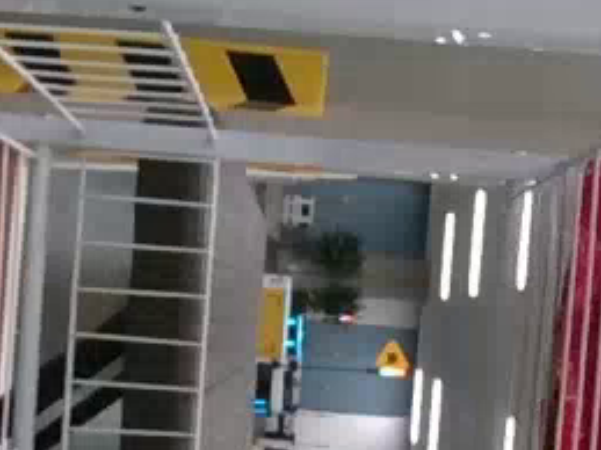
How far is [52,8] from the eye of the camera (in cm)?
28.2

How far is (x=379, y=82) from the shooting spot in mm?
1578

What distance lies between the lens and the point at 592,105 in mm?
1564

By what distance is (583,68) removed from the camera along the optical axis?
1567 millimetres

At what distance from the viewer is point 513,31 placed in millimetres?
270

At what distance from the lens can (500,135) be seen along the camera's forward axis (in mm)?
1616

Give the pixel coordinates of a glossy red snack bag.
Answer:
[590,386]

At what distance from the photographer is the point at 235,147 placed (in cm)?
53.4

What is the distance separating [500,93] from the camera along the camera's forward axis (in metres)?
1.570
